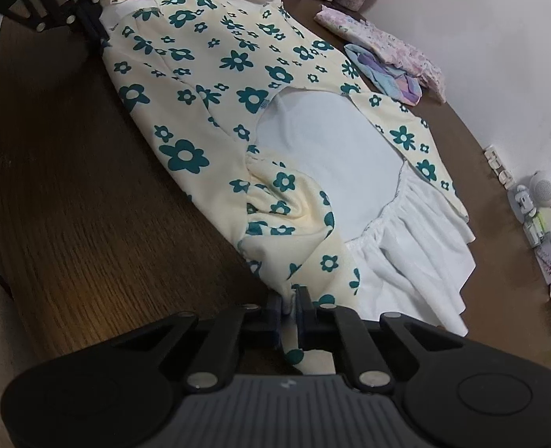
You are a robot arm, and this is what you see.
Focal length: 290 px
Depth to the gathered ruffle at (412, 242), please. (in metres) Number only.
0.252

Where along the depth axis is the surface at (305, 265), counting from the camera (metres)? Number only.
0.163

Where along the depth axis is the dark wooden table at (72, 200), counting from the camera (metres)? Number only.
0.151

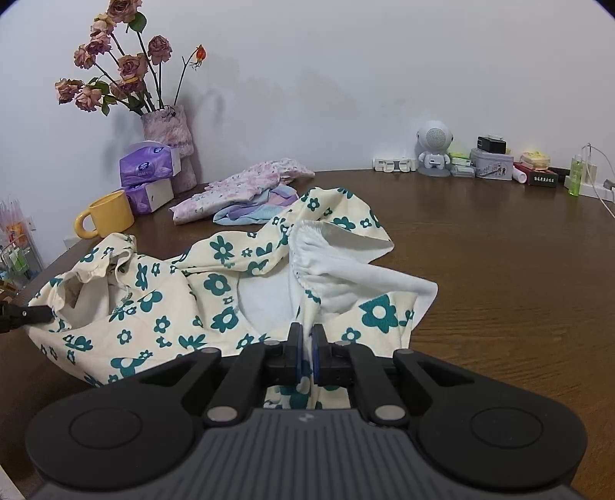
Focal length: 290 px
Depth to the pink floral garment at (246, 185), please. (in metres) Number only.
0.509

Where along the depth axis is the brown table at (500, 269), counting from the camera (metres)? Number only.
0.281

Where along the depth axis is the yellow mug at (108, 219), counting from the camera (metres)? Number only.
0.503

